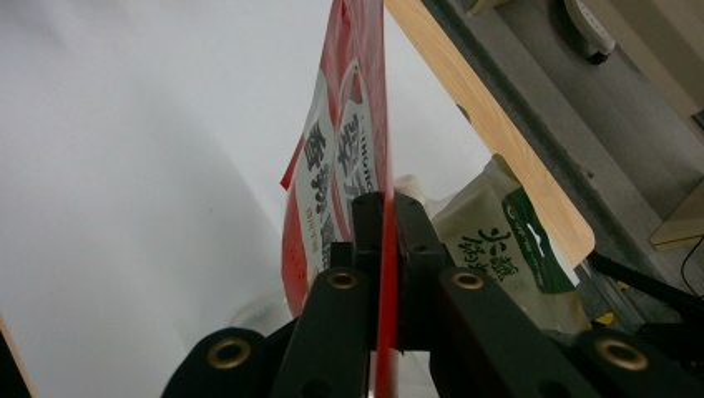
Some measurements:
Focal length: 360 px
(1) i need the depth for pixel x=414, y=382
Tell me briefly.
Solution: I'd estimate 33.0cm.
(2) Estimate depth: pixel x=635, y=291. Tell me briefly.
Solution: It's roughly 123.6cm from the lens.
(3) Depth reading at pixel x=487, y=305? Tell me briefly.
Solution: About 6.3cm.
